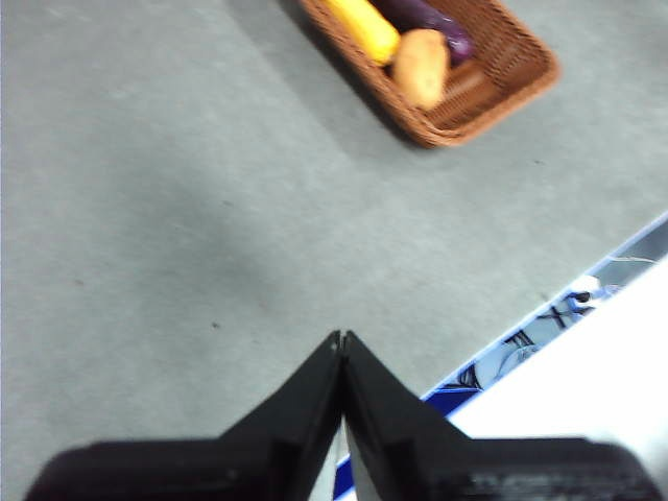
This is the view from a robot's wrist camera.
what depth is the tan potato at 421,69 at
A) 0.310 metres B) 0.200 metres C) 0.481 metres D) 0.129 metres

C

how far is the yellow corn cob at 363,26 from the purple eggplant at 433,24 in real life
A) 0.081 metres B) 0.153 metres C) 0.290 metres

A

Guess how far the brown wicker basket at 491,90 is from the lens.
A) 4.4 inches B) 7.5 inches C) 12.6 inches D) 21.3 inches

D

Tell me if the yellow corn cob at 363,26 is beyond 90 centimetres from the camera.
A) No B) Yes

A

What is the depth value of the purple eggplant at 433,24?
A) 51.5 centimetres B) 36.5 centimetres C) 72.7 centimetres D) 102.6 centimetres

A

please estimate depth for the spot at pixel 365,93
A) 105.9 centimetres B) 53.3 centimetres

B

